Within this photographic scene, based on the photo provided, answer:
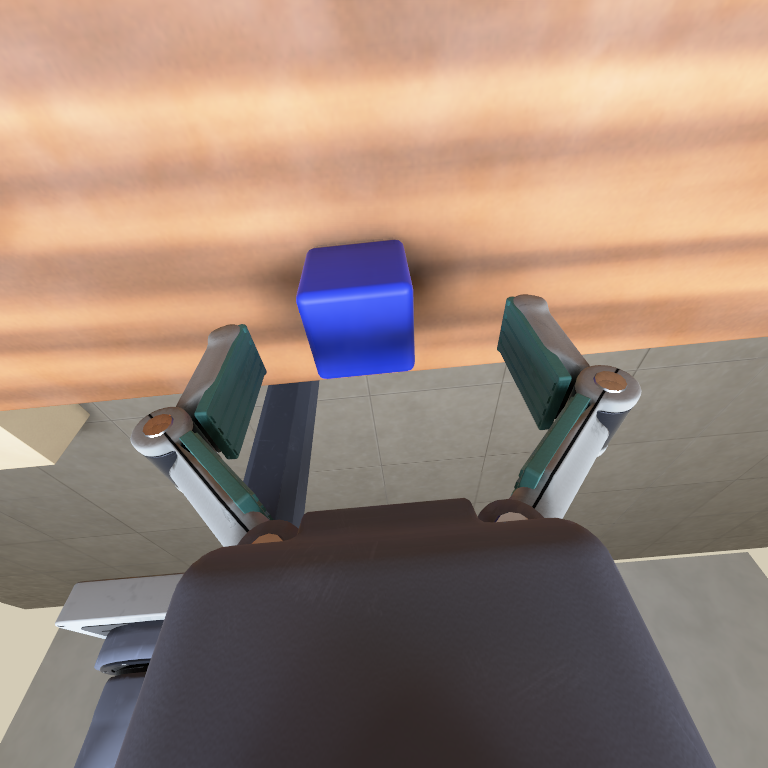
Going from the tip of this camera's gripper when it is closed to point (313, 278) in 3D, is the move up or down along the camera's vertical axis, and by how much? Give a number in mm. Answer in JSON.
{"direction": "up", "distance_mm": 22}

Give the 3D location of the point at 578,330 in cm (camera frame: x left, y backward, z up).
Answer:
(-11.4, -20.0, 3.1)

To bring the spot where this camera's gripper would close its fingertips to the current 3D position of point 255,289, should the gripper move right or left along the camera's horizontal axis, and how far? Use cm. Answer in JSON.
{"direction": "left", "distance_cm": 6.2}

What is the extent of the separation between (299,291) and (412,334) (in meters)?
0.048

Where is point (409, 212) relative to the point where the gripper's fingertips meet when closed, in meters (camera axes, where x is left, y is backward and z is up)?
(-0.013, -0.014, 0.056)

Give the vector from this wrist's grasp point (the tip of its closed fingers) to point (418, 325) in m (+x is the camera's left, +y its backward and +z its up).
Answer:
(-0.022, -0.057, 0.014)

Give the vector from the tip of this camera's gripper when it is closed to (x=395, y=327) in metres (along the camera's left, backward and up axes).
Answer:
(-0.007, -0.002, 0.003)

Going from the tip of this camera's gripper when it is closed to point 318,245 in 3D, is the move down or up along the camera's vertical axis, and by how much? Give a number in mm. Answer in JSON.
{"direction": "up", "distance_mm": 44}

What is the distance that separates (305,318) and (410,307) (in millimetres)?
41

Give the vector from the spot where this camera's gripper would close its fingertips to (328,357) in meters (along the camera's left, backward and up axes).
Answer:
(0.022, -0.011, -0.008)

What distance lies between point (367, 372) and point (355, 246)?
56 millimetres

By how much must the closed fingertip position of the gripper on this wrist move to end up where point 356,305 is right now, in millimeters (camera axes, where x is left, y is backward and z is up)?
(8, 6, 10)

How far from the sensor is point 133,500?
211.1cm

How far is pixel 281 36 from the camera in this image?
0.358ft

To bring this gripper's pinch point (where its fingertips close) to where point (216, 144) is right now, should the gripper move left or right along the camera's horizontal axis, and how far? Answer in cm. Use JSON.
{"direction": "left", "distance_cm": 6.1}

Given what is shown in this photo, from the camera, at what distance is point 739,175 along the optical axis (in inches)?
5.73

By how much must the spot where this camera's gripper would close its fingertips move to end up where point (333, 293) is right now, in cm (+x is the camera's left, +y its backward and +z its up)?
(1.6, 0.8, 1.4)

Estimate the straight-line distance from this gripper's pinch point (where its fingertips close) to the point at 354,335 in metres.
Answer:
0.010

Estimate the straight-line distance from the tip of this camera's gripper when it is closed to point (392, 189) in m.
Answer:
0.062

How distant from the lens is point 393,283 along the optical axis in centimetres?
12.7
